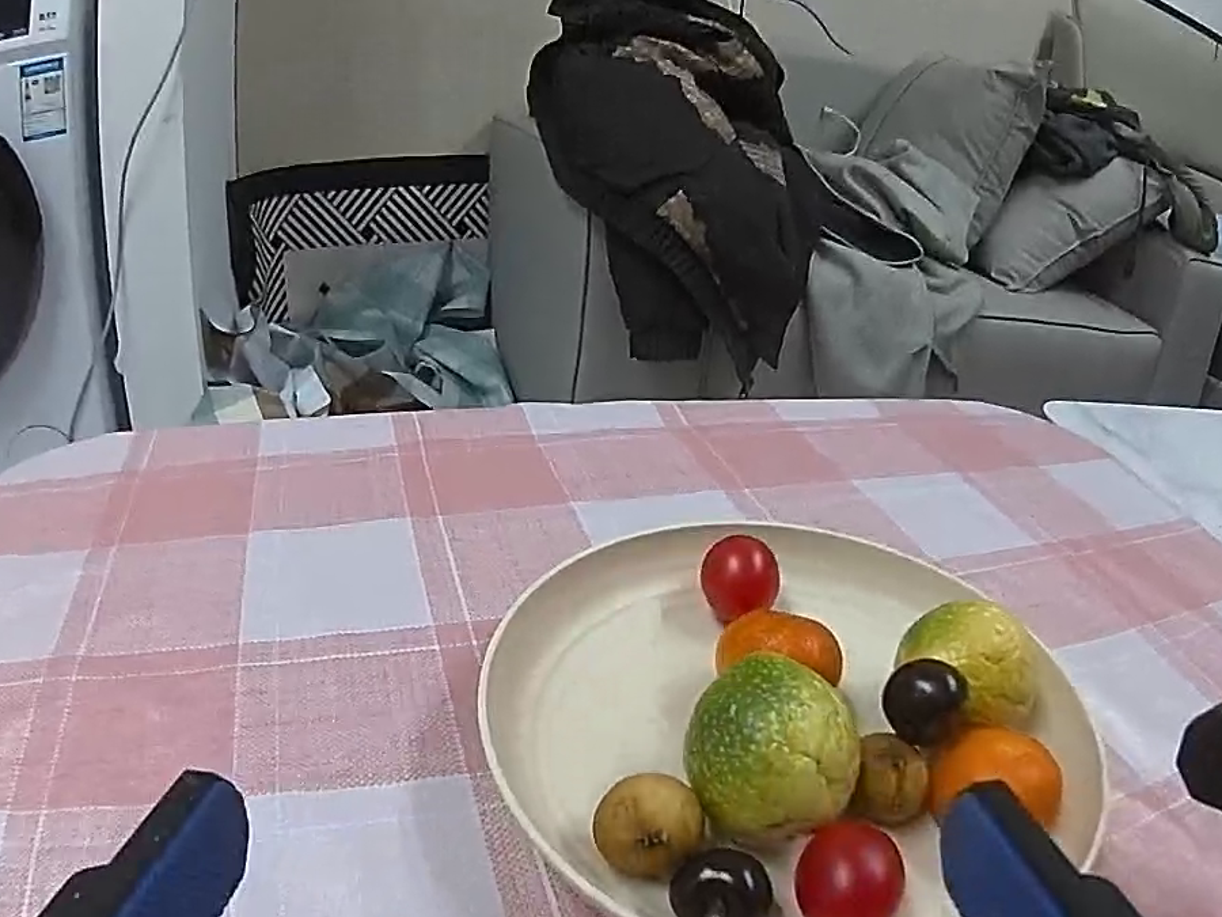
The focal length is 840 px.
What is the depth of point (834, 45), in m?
1.55
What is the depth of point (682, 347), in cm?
97.1
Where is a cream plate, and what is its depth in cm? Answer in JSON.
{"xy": [596, 670], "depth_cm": 27.1}
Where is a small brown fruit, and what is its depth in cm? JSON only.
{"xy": [649, 823], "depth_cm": 19.4}
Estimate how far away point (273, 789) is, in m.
0.22
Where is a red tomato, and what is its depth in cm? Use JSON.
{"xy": [853, 878], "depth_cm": 18.1}
